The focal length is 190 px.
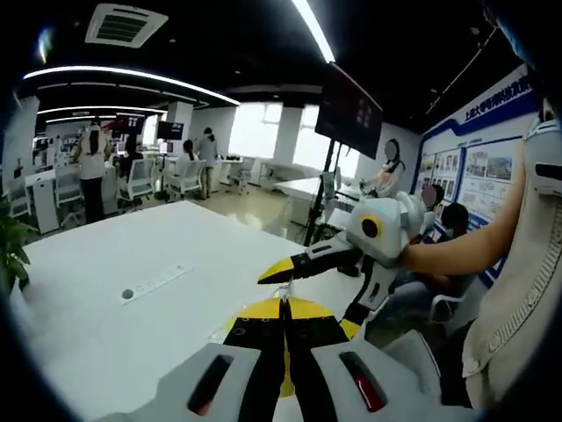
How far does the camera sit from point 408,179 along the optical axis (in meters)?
3.806

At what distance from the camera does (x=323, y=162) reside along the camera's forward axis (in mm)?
4709

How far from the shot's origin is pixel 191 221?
2.881 feet

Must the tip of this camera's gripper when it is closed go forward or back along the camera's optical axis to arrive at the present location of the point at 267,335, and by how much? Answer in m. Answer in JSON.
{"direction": "back", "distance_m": 0.060}

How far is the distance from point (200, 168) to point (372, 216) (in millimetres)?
3222

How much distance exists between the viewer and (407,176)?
12.491ft

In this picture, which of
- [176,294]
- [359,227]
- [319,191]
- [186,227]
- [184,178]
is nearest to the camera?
[359,227]

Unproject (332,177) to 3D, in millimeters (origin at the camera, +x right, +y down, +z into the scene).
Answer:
(280, -199, 1051)

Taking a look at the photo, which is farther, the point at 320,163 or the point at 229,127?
the point at 229,127

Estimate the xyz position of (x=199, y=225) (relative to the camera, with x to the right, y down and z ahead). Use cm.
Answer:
(-42.2, 7.1, 85.9)

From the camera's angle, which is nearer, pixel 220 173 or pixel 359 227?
pixel 359 227

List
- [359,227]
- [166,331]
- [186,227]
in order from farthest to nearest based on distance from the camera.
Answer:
[186,227] → [166,331] → [359,227]

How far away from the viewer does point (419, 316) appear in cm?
84.2

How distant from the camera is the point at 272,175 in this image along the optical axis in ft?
16.971

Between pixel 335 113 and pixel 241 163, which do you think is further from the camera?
pixel 241 163

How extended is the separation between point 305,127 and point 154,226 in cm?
478.5

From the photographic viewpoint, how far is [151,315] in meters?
0.322

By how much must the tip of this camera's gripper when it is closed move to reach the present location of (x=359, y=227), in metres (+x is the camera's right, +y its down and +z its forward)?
(0.088, -0.032, 0.075)

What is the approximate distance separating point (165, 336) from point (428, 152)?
444.0cm

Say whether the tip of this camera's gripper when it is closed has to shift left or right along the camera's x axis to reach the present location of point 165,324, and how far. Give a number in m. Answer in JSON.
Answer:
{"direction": "left", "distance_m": 0.282}

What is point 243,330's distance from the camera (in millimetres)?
67

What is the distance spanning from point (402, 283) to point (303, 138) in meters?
4.492

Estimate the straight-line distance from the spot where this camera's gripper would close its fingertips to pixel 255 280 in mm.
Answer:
492

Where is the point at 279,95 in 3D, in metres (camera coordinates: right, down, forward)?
(-0.126, -3.052, 4.234)

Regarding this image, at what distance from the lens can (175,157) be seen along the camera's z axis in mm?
3187

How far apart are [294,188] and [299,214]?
3.025ft

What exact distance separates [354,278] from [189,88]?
6.098 metres
